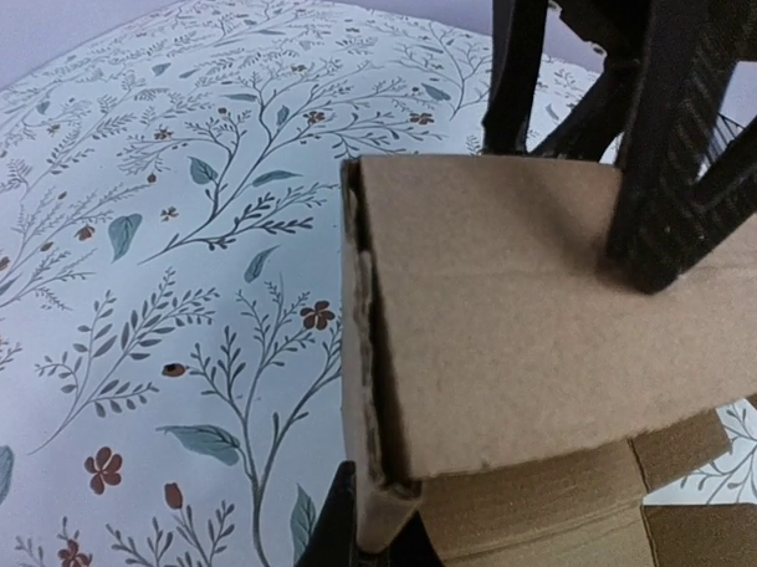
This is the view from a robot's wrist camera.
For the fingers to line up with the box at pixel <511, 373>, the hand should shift 1.6 centimeters right.
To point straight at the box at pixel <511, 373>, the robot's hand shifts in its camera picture up.
